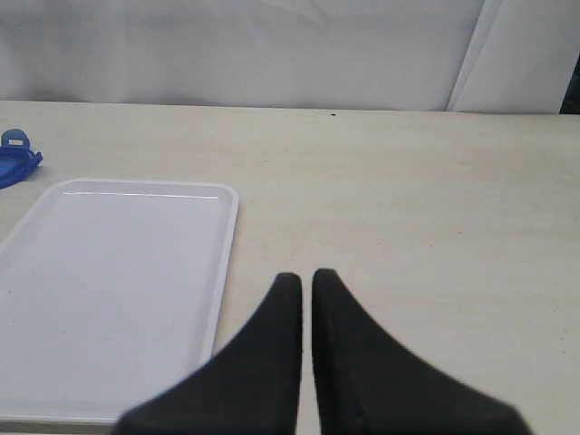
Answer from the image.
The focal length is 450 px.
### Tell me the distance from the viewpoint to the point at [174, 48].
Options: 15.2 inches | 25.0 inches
25.0 inches

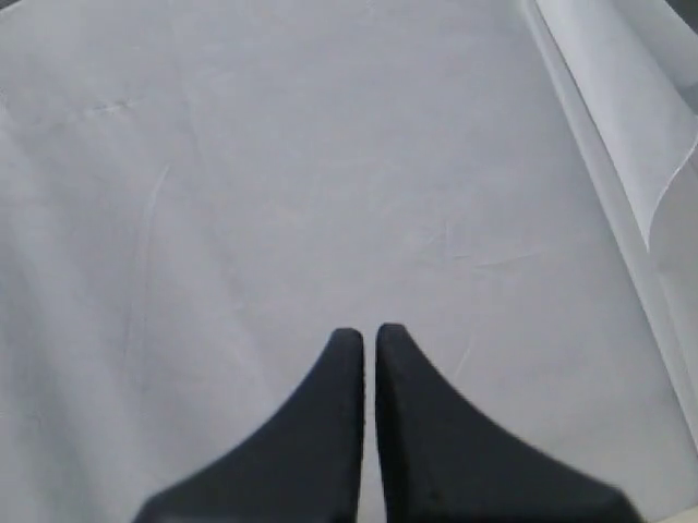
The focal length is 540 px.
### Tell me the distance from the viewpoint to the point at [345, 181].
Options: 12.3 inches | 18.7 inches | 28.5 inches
28.5 inches

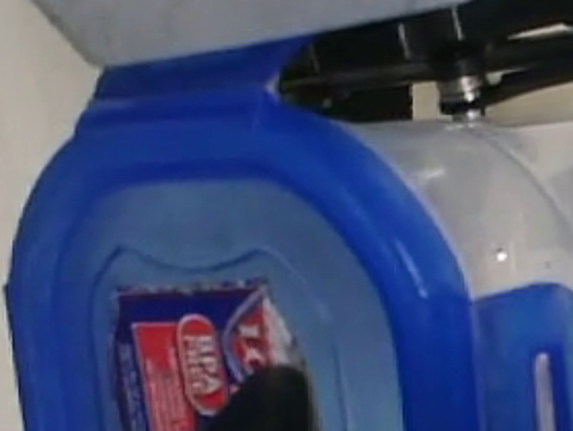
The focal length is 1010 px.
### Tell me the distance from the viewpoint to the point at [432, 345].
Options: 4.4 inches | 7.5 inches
4.4 inches

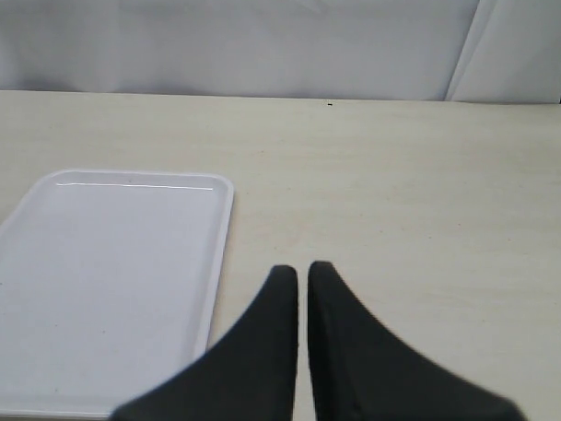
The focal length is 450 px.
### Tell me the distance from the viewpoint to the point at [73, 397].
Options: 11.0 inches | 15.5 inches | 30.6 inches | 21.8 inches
11.0 inches

